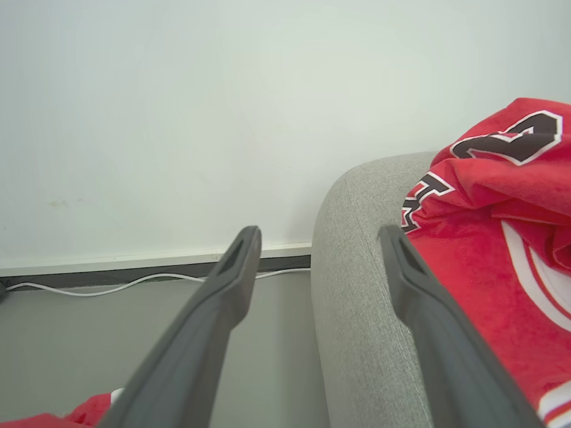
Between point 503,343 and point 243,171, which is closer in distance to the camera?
point 503,343

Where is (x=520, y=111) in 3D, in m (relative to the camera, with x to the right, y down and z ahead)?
(0.166, -0.073, 0.199)

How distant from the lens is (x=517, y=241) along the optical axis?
0.171 m

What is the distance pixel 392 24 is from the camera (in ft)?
1.219

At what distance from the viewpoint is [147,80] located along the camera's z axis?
0.408 meters

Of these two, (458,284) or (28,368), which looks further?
(28,368)

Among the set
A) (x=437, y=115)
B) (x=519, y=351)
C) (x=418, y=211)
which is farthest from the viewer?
(x=437, y=115)

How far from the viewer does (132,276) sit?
601 mm

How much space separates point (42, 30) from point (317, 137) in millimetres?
368

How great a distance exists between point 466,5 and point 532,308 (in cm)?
38.9

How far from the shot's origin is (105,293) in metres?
0.591

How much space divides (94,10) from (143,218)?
1.002ft

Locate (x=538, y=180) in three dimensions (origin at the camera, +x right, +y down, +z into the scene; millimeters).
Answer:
(121, -16, 134)

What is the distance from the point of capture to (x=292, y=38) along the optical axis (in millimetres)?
382

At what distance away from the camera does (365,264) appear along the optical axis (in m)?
0.240

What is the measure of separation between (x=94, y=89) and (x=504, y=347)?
0.504 meters

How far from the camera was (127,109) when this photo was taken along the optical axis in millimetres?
429

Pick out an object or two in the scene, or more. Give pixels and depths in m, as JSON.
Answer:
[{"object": "red numbered garment", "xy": [531, 236], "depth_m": 0.166}]
